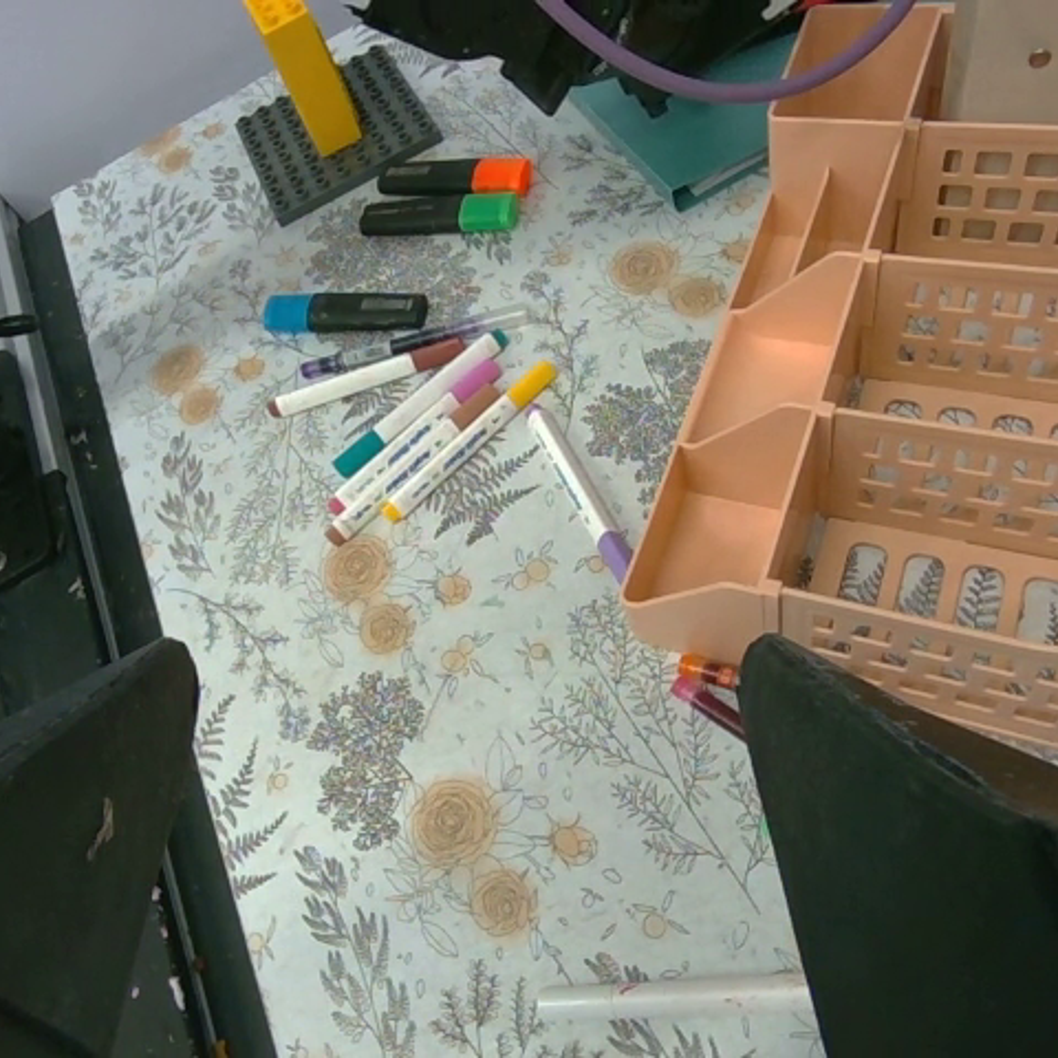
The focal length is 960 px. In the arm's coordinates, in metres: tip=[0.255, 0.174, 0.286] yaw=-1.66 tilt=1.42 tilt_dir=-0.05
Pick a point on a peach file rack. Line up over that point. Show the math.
Peach file rack: pixel (997, 494)
Going straight down, the gripper lands at: (674, 927)
Offset right in the picture ≈ 0.149 m
Offset up in the picture ≈ 0.146 m
Picture right, in the arm's axes = (cos(yaw), sin(yaw)) = (cos(-1.66), sin(-1.66)) = (-0.089, -0.996)
Picture up, in the arm's axes = (-sin(yaw), cos(yaw)) = (0.996, -0.089)
Move = offset right · picture right + offset up · picture up = 0.149 · (-0.089, -0.996) + 0.146 · (0.996, -0.089) = (0.132, -0.161) m
New position = tip + move = (0.255, 0.174) + (0.132, -0.161) = (0.387, 0.013) m
Length of the move = √(0.132² + (-0.161)²) = 0.208 m
Lined up to begin with (within 0.02 m)? 0.208 ≥ 0.02, so no
